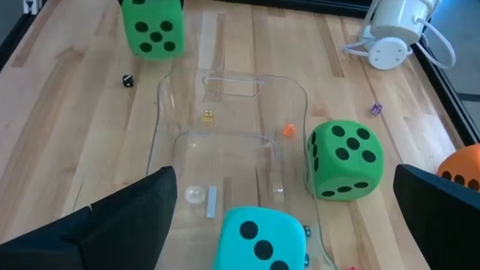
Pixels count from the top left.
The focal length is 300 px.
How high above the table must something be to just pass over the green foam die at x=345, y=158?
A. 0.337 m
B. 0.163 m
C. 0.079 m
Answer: C.
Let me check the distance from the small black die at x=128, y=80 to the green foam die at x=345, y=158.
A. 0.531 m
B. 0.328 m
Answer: B.
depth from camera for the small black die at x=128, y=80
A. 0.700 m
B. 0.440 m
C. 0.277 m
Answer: B.
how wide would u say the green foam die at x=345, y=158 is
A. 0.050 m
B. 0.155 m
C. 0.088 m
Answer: C.
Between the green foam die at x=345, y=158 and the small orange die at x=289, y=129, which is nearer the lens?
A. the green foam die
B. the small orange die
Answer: A.
